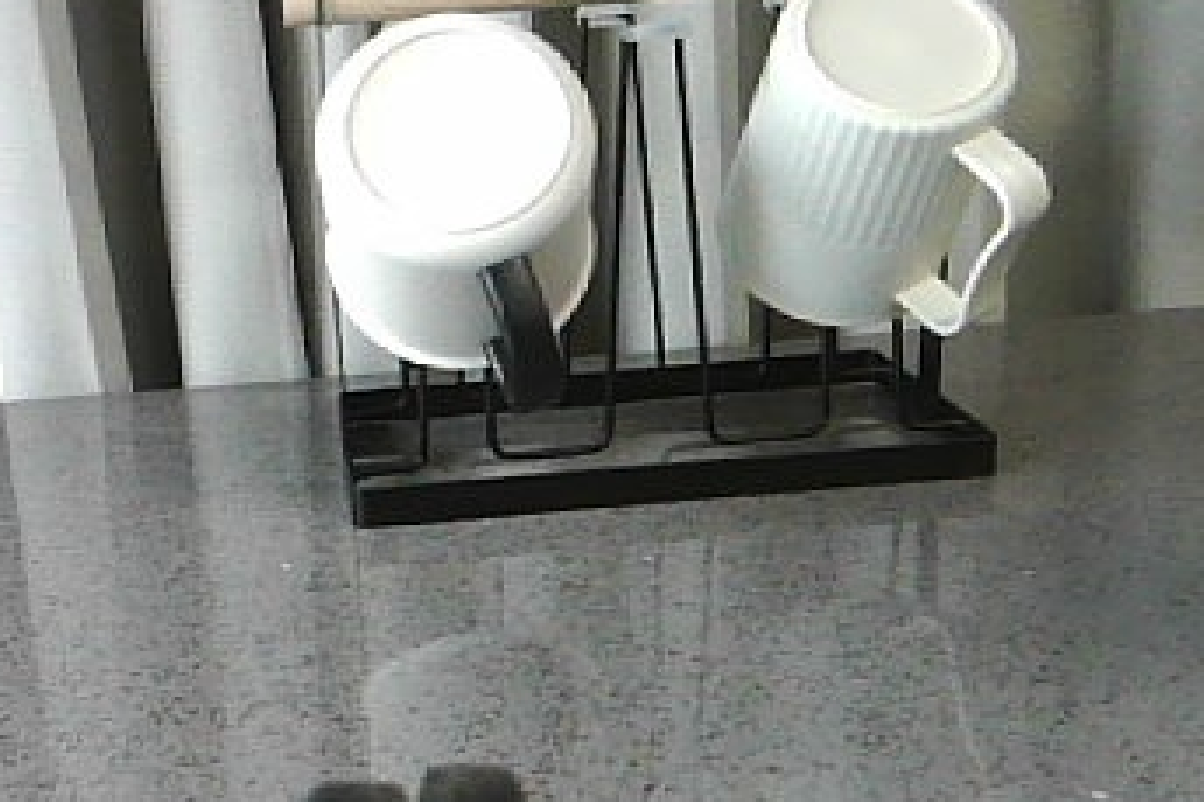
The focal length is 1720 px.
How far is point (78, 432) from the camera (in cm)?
71.7
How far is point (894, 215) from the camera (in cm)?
55.1
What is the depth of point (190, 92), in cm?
74.3
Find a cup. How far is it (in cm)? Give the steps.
Location: (862, 155)
Edge pixels: (750, 109), (1043, 202)
Size in pixels = sqrt((1043 - 750)^2 + (202 - 109)^2) = 307 px
True size: about 9.6 cm
Depth = focal length * true size / size in pixels = 1720 * 9.6 / 307 = 53.8 cm
